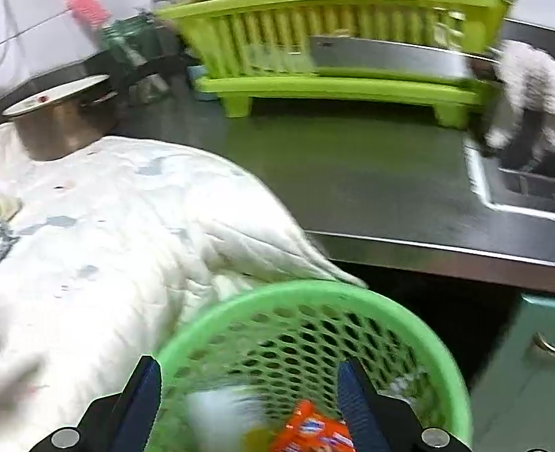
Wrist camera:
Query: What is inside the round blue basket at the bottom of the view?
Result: The round basket is green, not blue, and it holds an orange wrapper and a blurry white and yellow item.
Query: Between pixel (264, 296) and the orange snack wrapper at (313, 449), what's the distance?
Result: Roughly 18.9 cm.
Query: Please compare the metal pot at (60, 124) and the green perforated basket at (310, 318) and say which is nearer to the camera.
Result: The green perforated basket.
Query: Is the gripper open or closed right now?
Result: The gripper is open, with a wide gap between its two dark fingers.
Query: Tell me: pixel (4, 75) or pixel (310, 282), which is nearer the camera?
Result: Pixel (310, 282).
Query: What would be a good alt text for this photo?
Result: A gripper reaches over a round mesh basket beside a kitchen counter with a pot, a white quilted cloth and a dish rack.
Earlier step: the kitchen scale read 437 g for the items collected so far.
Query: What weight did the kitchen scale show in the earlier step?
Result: 437 g
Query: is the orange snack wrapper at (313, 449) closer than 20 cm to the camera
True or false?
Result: False.
